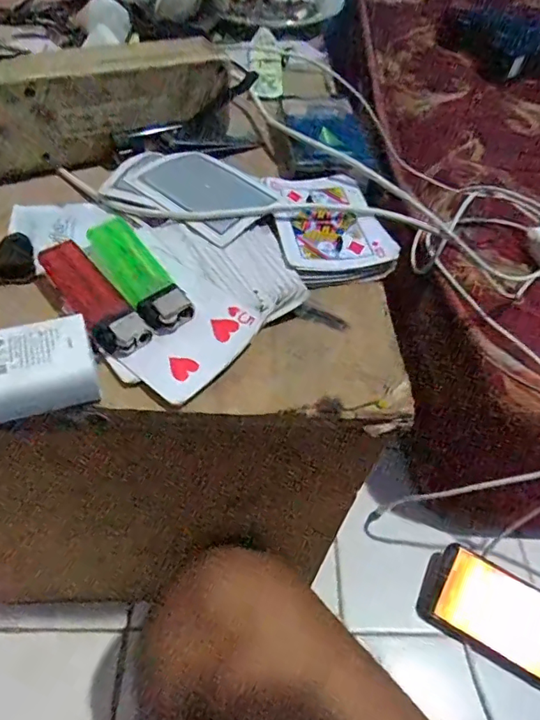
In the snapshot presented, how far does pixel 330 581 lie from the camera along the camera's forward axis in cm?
51.4

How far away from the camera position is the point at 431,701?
0.461m

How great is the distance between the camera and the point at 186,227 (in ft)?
0.954

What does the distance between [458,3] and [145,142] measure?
0.582 meters

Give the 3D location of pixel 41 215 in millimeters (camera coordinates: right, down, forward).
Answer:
(-137, -87, 305)

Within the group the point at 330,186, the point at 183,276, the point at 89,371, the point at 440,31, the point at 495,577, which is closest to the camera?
the point at 89,371

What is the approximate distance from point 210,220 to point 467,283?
307 millimetres

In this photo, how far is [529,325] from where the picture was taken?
1.554ft

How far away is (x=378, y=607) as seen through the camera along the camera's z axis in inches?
19.81

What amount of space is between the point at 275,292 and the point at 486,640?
1.375 ft

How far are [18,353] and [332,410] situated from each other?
14.0 centimetres

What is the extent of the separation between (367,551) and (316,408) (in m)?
0.362

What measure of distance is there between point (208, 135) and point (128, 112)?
0.177 ft

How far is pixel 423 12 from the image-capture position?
28.75 inches

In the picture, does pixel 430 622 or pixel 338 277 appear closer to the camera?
pixel 338 277

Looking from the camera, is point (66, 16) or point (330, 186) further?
point (66, 16)

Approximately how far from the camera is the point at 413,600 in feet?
1.676

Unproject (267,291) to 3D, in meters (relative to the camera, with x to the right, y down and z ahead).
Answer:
(-0.001, -0.036, 0.264)

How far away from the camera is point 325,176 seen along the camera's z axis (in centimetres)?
34.3

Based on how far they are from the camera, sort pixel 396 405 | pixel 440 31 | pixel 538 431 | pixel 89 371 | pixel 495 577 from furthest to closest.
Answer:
1. pixel 440 31
2. pixel 495 577
3. pixel 538 431
4. pixel 396 405
5. pixel 89 371

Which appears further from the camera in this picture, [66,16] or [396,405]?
[66,16]

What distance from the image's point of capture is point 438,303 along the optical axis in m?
0.476

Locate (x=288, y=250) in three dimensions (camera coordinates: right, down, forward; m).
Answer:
(0.010, -0.062, 0.286)
